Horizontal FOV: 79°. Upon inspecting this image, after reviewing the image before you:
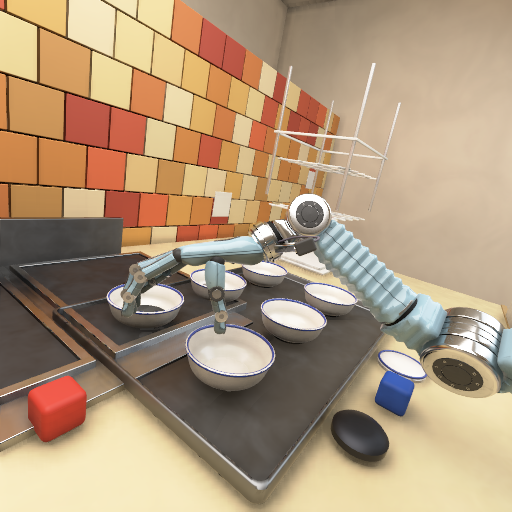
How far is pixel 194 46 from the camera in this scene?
112.0 centimetres

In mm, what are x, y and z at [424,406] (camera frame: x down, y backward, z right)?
(271, -553, 304)

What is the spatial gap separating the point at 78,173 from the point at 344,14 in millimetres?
2232

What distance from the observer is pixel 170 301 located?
692 mm

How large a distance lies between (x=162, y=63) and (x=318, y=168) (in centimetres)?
82.6

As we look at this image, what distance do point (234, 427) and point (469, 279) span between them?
2.015 m

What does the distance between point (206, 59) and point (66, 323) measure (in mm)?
1088

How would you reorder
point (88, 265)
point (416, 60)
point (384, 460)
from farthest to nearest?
1. point (416, 60)
2. point (88, 265)
3. point (384, 460)

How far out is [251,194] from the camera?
5.462ft

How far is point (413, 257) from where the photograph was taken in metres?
2.077

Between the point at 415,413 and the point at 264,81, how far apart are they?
1481mm

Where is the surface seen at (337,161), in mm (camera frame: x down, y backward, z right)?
(-709, -2304, 612)

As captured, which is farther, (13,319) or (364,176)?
(364,176)

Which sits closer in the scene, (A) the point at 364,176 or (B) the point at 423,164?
(A) the point at 364,176

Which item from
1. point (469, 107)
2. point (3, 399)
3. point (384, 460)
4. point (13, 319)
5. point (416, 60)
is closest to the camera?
point (3, 399)

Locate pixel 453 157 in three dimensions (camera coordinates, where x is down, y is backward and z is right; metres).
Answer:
(-0.606, -1.890, 1.216)

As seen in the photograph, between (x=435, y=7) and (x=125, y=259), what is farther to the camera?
(x=435, y=7)

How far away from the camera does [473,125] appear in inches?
71.55

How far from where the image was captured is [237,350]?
1.885 ft

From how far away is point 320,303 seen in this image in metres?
0.815

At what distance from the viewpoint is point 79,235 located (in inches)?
34.84

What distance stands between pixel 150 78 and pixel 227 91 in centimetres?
38.4

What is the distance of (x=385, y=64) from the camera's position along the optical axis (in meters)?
2.050
